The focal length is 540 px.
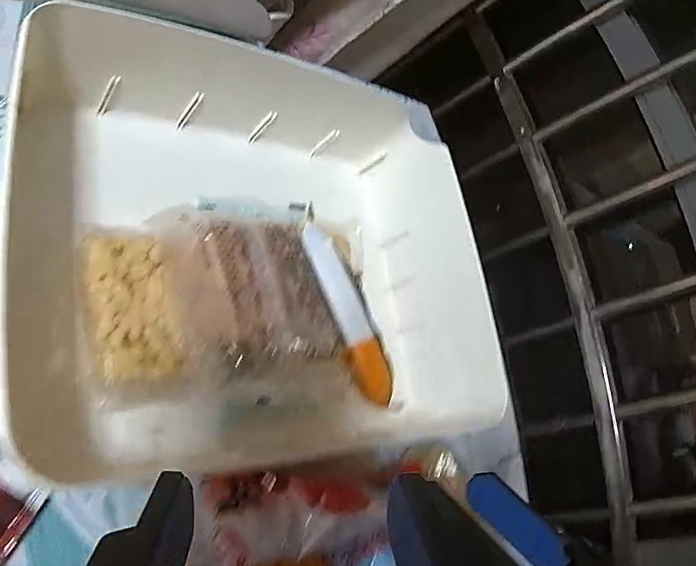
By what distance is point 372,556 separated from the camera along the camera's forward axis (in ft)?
0.91

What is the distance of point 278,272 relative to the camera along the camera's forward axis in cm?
29.1

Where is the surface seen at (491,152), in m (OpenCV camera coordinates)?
(0.198, -0.181, 0.704)

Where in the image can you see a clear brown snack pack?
(262, 303)

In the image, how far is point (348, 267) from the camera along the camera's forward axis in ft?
1.06

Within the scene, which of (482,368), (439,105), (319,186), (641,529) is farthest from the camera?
(439,105)

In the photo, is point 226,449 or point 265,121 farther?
point 265,121

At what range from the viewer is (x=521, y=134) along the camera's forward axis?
0.67m

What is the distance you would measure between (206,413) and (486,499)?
0.554 feet

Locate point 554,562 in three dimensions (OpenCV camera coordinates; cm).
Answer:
(9.5, 11.8, 20.0)

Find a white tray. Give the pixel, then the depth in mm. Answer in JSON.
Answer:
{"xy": [45, 251], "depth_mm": 268}

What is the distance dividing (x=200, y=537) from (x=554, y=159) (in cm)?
61.0

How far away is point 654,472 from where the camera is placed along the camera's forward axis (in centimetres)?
52.7

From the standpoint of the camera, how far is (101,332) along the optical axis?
251mm

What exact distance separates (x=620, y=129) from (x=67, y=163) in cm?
58.8

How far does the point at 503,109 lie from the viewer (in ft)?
2.25

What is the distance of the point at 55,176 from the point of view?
28.7 cm

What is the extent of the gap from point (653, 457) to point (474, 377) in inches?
13.08

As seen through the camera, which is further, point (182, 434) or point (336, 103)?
point (336, 103)
